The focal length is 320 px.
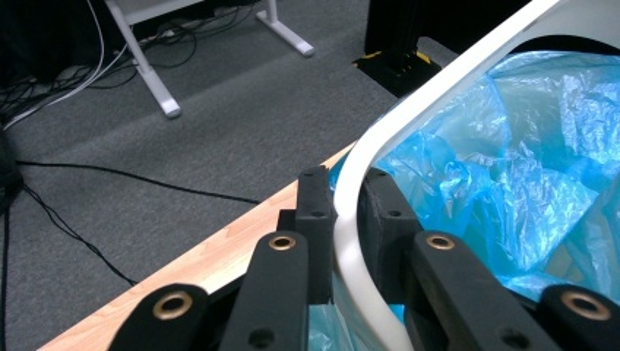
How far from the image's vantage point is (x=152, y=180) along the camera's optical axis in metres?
1.224

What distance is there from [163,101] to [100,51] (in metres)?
0.489

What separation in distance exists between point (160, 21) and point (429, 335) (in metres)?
2.078

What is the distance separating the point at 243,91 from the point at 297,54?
372mm

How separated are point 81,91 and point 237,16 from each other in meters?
0.925

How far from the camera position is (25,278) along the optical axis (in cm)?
101.6

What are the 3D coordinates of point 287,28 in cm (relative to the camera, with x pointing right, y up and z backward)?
(-12.9, 80.7, -172.5)

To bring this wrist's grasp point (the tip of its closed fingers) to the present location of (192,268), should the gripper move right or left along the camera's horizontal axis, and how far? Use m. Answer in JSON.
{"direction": "left", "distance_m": 0.161}

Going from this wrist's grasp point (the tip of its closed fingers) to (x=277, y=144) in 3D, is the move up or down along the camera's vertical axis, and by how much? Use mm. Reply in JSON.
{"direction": "up", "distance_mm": 142}

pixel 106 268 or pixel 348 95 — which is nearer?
pixel 106 268

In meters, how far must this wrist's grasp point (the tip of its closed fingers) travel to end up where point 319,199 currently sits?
0.029

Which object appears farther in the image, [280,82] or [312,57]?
[312,57]

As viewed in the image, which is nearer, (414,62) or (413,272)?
(413,272)

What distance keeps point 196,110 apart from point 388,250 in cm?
149.1

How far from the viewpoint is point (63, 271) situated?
3.380ft

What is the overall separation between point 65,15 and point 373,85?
1.435m

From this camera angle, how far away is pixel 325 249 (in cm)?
7.7

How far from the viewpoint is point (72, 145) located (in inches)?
52.28

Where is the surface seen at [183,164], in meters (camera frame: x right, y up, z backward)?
(-0.508, 0.048, -1.263)

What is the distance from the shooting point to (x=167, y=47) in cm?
169.8

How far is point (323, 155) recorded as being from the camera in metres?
1.281

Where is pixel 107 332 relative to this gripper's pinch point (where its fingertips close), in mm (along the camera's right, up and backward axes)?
(-244, -173, -250)

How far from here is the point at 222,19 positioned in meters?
1.841

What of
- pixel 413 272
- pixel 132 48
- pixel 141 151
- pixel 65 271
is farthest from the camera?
pixel 132 48

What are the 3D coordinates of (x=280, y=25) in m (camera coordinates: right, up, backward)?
(-0.171, 0.833, -1.745)

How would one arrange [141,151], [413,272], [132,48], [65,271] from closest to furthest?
1. [413,272]
2. [65,271]
3. [141,151]
4. [132,48]

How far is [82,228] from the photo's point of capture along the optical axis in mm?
1114
